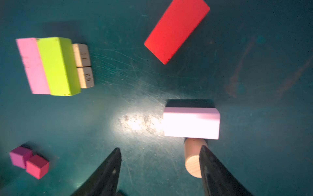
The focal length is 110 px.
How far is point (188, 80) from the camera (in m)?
0.126
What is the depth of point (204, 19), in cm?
10.8
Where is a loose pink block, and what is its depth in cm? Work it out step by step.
Pixel: (190, 124)
Endpoints: (162, 121), (219, 123)
Apparent size = √((219 − 162)² + (123 − 121)²) = 57 px
Actual size ≈ 6.0 cm
Depth = focal length × actual size ÷ apparent size = 110 × 6.0 ÷ 57 = 11.6 cm
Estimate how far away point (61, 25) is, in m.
0.139
